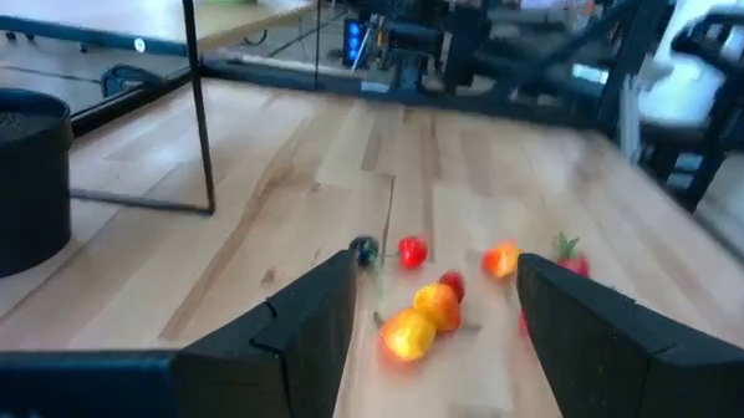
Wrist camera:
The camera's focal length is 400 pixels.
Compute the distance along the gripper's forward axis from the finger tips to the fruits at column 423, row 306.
0.133 m.
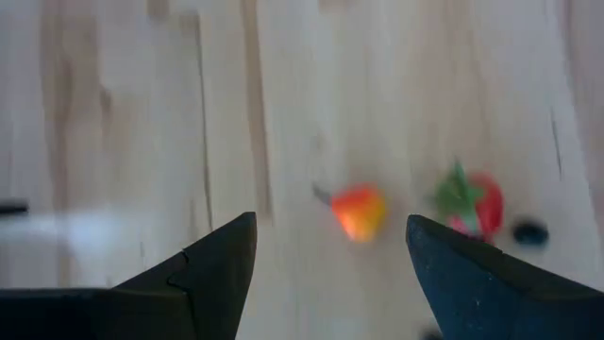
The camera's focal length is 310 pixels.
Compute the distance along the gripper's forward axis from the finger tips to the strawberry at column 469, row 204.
0.038 m.
